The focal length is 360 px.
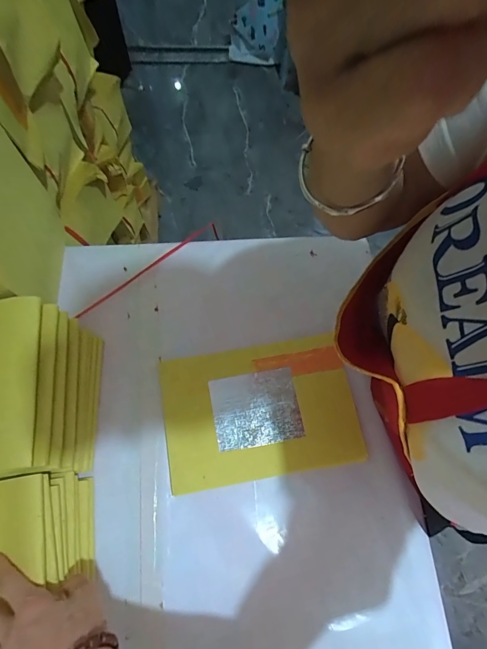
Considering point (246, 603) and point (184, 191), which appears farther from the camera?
point (184, 191)

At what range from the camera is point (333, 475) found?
41.2 centimetres

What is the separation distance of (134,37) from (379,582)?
2.70 metres

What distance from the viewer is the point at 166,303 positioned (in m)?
0.49

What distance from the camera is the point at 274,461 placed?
1.332 feet

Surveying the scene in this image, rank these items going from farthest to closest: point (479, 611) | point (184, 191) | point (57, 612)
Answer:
point (184, 191) → point (479, 611) → point (57, 612)

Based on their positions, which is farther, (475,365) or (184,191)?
(184,191)

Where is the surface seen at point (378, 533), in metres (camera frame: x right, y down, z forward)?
(0.155, 0.241, 0.386)

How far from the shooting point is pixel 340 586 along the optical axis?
359 mm

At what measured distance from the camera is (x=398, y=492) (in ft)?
1.33

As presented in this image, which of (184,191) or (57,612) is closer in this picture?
(57,612)

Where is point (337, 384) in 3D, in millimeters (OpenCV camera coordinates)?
(118, 77, 444)

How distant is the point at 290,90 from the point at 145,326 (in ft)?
6.64

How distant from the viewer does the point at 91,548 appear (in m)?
0.36

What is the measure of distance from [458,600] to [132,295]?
1424 millimetres

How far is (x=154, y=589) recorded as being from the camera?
1.158 ft

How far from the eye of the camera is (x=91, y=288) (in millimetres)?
482

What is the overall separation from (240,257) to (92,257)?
0.658 feet

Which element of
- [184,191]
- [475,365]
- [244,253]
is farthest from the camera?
[184,191]

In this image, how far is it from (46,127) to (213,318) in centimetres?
41.6

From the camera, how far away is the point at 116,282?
0.50 metres

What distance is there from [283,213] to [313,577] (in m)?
1.54

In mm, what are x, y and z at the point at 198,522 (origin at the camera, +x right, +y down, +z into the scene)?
(-52, 229, 390)
